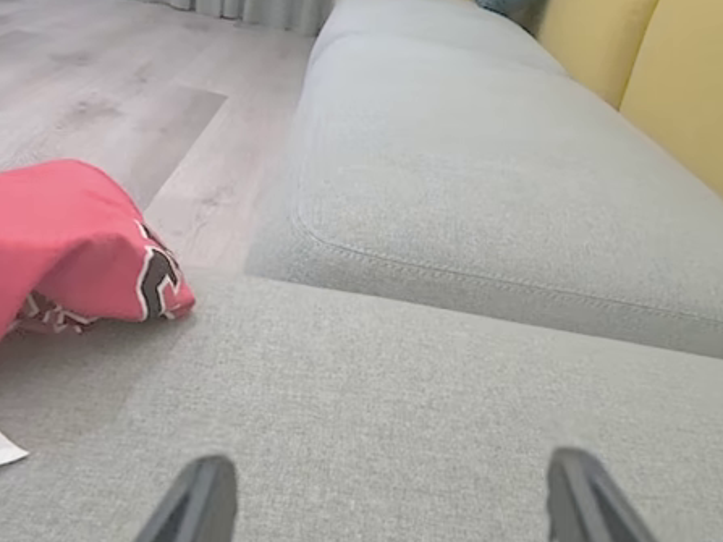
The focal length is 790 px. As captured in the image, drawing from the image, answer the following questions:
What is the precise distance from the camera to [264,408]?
13.07 inches

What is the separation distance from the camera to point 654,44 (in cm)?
156.4

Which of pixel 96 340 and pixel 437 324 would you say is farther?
pixel 437 324

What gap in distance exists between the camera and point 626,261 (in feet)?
2.28

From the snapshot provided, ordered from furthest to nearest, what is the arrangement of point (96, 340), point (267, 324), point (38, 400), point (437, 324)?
point (437, 324) > point (267, 324) > point (96, 340) > point (38, 400)

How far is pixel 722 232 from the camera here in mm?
829

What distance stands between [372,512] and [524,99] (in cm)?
102.4

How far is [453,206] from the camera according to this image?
2.362 ft

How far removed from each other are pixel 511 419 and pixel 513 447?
0.02 metres

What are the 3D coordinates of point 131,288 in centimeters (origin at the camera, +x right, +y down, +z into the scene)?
(-10.0, 0.8, 35.2)

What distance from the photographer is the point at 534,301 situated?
0.65 metres

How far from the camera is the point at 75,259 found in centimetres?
32.1

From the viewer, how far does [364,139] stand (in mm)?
865

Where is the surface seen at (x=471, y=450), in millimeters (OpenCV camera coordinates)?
(47, 76, 327)

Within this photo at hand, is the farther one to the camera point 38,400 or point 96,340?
point 96,340

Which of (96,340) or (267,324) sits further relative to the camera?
(267,324)

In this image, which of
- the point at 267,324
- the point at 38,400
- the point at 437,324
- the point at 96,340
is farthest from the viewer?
the point at 437,324

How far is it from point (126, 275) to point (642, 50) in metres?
1.48

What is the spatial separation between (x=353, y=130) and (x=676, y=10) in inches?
34.85

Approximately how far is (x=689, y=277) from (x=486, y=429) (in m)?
0.43

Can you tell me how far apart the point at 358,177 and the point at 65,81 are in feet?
5.79

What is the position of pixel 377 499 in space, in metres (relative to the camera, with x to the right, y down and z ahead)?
(0.006, 0.085, 0.288)

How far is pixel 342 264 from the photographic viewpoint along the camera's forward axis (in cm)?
64.9
